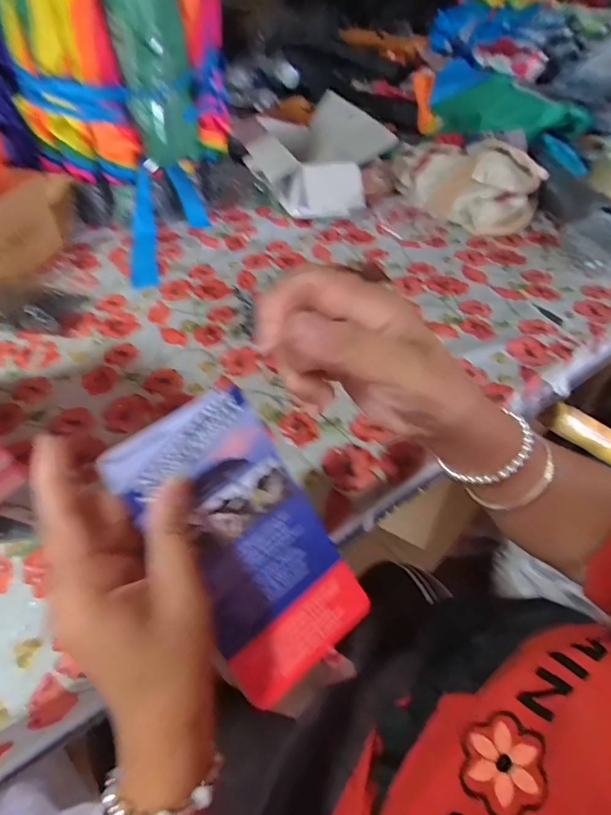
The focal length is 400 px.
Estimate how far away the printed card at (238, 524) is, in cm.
23.7
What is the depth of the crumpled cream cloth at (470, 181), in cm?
67.6
